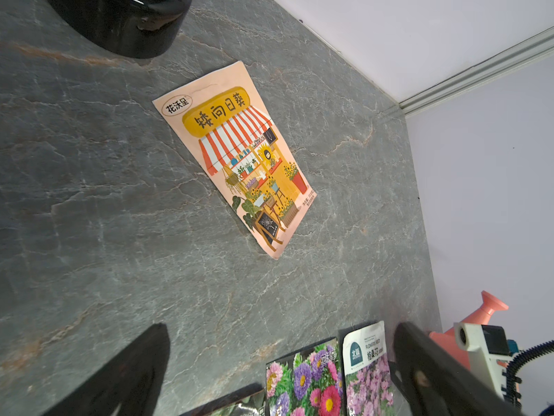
Is the tool tip left of the beige packet seen at x=236, y=158? (yes/no) no
How far ahead of the fingertips, in the direction they point, is the beige packet seen at x=236, y=158? Answer in cm. Answer in a sentence. The forward offset of the beige packet seen at x=236, y=158 from the gripper's fingertips along the tool axis is 16.5 centimeters.
What vertical jog, in the gripper's frame, puts the fingertips in line with the beige packet seen at x=236, y=158? Answer in cm. Answer in a sentence. In the end effector frame, the vertical misalignment between the approach axis and the beige packet seen at x=236, y=158 is 2.1 centimeters up.
